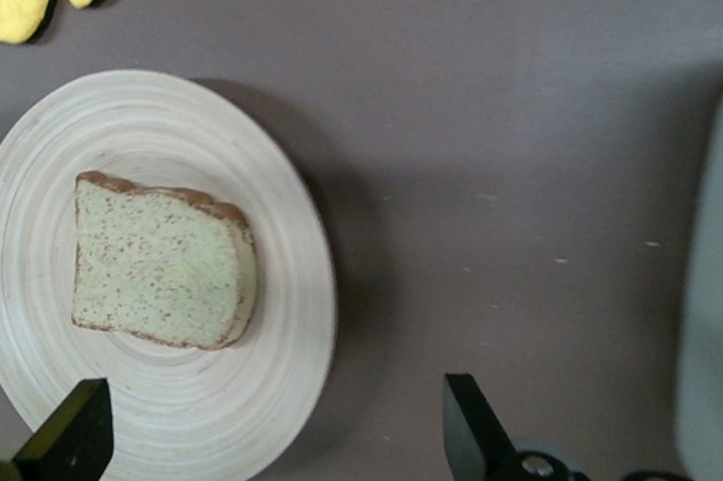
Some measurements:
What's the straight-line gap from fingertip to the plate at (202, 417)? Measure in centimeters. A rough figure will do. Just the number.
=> 27
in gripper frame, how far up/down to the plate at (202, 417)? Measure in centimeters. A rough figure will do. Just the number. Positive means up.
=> -13
